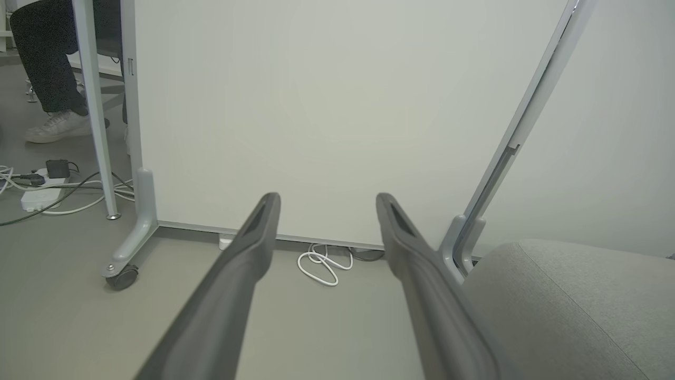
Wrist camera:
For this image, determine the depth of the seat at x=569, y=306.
421 mm
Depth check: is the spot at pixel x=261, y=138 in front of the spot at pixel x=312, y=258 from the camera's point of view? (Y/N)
Y
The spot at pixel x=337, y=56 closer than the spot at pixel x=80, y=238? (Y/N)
Y
